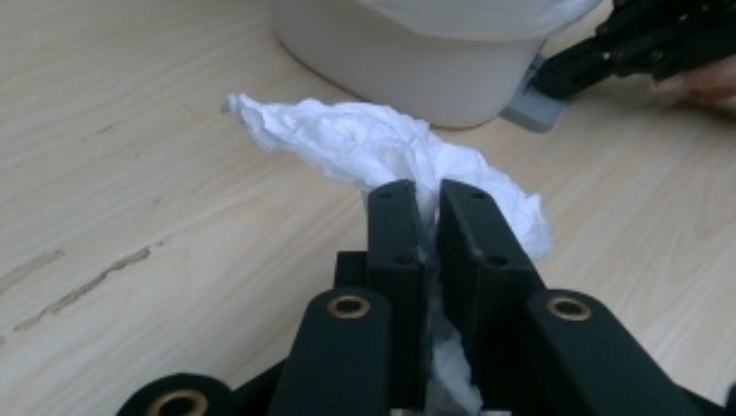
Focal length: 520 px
Pixel (500, 314) and pixel (600, 149): which is further from the camera?
Answer: pixel (600, 149)
Quick one: depth of pixel (280, 161) in inches?
Answer: 11.6
Which is further into the scene, pixel (641, 142) or pixel (498, 369)?
Answer: pixel (641, 142)
In this picture, how far from the camera is pixel (486, 218) in inches?
Answer: 3.6
From the camera, how far is pixel (589, 137) in inches?
Answer: 13.6
Can you estimate how far pixel (600, 149) is from pixel (280, 161) in inches?
Answer: 8.3
